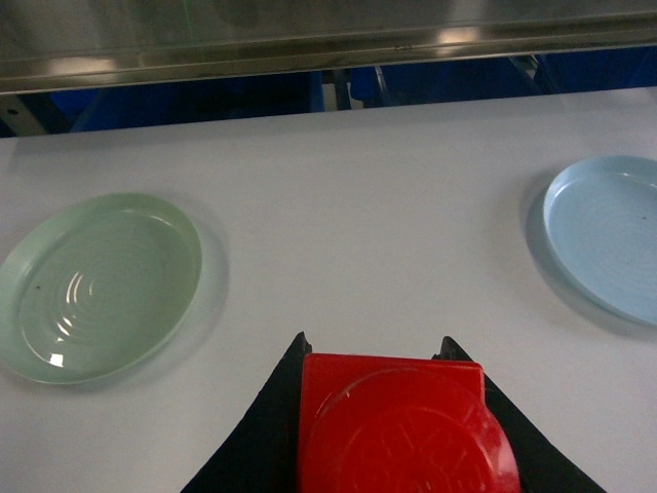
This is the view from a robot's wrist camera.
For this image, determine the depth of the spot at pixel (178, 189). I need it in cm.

42.1

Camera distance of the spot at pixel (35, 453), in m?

0.296

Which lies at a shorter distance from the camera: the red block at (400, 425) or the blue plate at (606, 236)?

red block

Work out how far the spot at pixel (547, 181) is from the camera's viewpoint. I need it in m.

0.420

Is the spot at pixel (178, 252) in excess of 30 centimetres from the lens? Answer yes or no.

yes

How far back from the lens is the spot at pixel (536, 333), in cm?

33.6

